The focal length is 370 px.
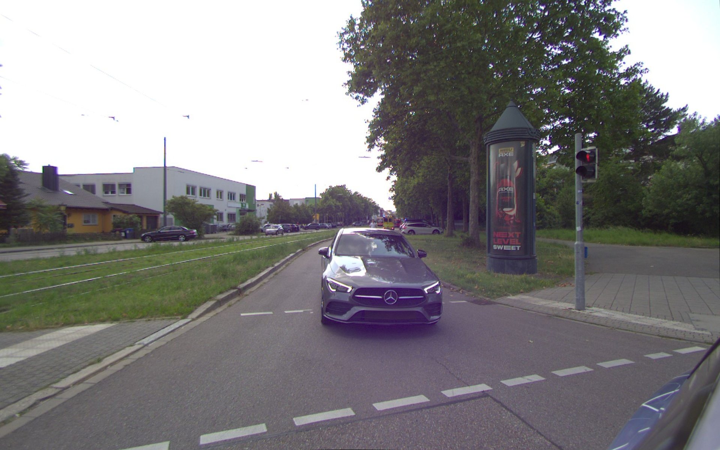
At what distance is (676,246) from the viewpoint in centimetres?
2105

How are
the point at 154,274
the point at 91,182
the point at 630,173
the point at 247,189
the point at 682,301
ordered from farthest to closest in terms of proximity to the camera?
the point at 247,189, the point at 91,182, the point at 630,173, the point at 154,274, the point at 682,301

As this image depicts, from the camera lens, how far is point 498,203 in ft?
38.5

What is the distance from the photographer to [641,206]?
104 feet

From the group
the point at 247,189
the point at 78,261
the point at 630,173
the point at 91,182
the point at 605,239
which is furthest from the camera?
the point at 247,189

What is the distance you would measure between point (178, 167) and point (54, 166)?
15.0 m

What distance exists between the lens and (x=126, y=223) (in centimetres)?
3878

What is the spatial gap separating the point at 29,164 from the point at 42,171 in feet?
36.3

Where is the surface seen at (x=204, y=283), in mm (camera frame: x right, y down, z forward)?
(-3480, 1392, 8587)

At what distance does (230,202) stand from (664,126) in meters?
63.6

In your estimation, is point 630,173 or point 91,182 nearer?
point 630,173

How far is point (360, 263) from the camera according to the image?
5602mm

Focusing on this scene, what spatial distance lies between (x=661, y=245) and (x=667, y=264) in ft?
35.3

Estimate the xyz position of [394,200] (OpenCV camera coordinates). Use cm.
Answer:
(682, -335, 6426)

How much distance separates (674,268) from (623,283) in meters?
4.76

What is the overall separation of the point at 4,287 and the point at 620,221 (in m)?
39.7

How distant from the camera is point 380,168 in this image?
27.3 metres

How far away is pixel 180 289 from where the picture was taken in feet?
25.6

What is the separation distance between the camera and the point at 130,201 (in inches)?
2099

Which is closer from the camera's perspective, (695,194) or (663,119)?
(695,194)

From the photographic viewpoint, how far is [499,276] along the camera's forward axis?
9.92 meters

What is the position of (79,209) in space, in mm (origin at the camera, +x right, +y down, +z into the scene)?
(-30243, -1138, 40824)

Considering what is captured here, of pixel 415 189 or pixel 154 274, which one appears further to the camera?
pixel 415 189
